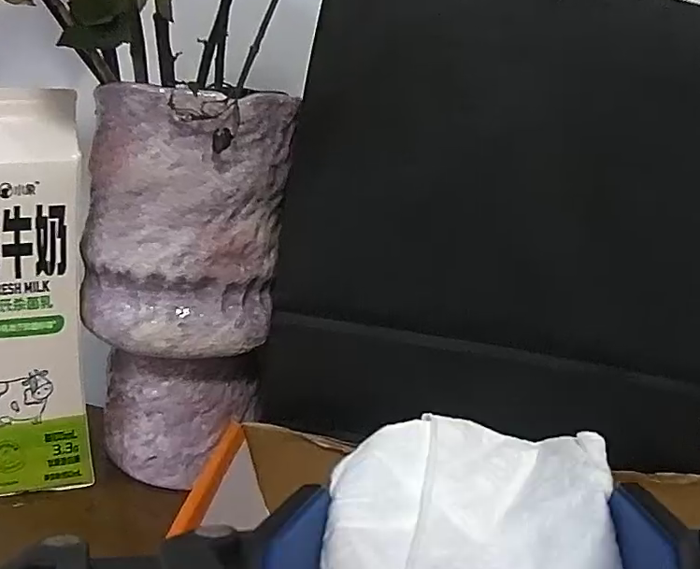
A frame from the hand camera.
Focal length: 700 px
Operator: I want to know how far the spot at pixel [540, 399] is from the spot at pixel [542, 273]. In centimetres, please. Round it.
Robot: approximately 7 centimetres
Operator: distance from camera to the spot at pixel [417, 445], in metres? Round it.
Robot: approximately 0.14 metres
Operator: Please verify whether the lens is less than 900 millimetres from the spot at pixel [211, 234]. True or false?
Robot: true
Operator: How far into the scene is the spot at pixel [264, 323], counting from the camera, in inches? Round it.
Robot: approximately 16 inches
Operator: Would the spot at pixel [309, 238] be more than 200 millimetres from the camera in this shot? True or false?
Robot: true
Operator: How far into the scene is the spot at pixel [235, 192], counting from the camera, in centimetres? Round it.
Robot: approximately 37 centimetres
